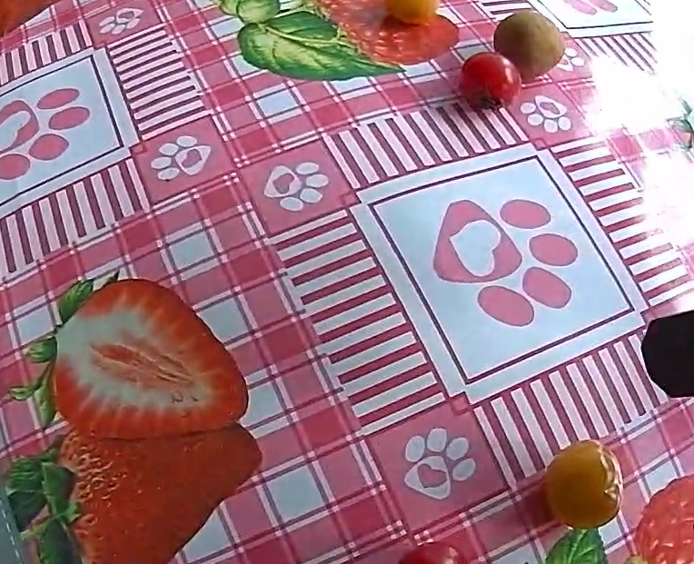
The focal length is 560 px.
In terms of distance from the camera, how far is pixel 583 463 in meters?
0.127

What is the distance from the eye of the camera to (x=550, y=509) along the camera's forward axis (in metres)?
0.137

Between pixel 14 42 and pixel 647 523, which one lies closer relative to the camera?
pixel 647 523

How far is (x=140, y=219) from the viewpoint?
0.564 feet

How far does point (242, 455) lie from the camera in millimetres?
141

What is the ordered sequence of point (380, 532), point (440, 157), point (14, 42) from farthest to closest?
point (14, 42)
point (440, 157)
point (380, 532)

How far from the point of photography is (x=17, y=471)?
0.445ft

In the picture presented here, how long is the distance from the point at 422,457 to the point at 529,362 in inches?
1.66

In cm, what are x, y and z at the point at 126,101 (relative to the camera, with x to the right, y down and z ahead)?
(-8.0, -7.3, 19.5)

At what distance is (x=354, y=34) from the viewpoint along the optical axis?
21.2cm

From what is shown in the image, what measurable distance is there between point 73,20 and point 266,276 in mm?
171

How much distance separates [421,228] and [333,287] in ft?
0.110

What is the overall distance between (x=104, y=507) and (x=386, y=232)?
4.51 inches

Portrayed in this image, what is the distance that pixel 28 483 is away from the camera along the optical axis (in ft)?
0.441

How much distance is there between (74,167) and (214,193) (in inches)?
2.20

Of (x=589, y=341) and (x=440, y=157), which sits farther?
(x=440, y=157)

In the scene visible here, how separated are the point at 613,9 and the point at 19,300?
11.39 inches

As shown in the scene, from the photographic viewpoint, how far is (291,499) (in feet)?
0.449

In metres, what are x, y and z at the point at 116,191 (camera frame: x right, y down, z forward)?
(-0.076, -0.034, 0.177)

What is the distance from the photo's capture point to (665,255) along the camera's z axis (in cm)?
17.6

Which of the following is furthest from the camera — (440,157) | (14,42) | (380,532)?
(14,42)

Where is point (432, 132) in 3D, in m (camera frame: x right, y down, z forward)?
(0.030, -0.053, 0.190)
